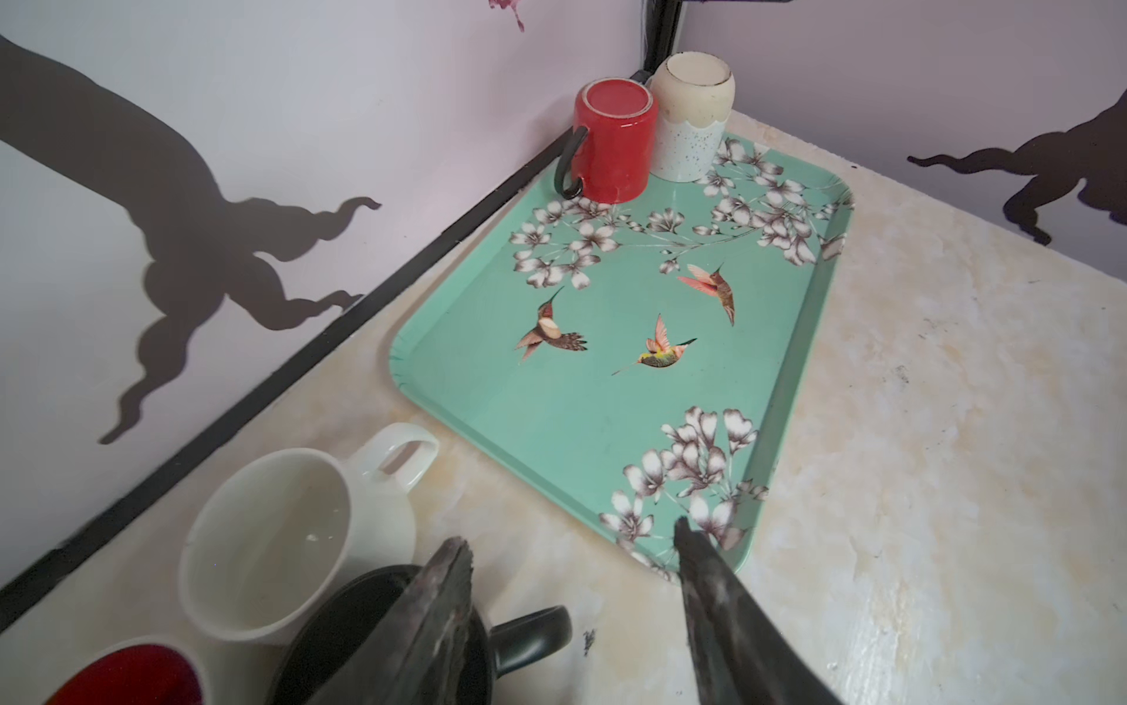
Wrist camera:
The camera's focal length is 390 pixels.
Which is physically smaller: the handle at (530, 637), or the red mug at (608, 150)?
handle

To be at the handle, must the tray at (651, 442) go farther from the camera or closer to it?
closer

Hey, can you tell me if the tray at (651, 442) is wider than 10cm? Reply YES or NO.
YES

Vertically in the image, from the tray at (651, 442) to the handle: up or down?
down

